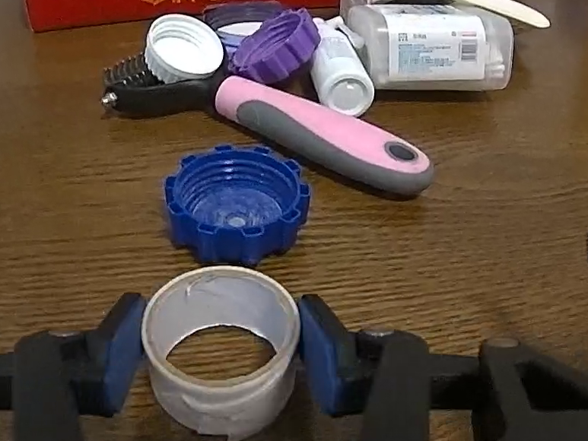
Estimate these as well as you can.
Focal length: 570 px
the purple cap at [277, 45] distance from the white cap at [185, 46] - 4.8 cm
the white cap at [185, 46] grasp width - 4.2 cm
camera-to-white cap at [185, 46] distance - 28.8 cm
3D dist the blue cap at [236, 214] to the small white bottle at [341, 75] - 10.5 cm
